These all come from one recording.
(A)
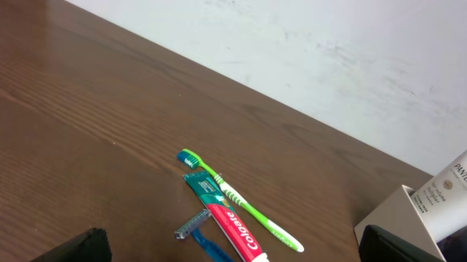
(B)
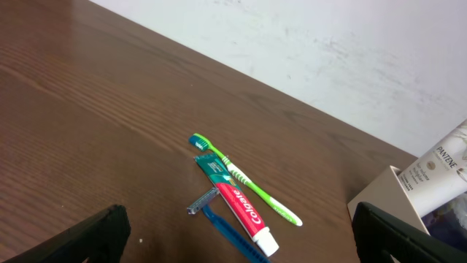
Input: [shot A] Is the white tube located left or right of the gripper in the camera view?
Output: right
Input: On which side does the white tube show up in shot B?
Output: right
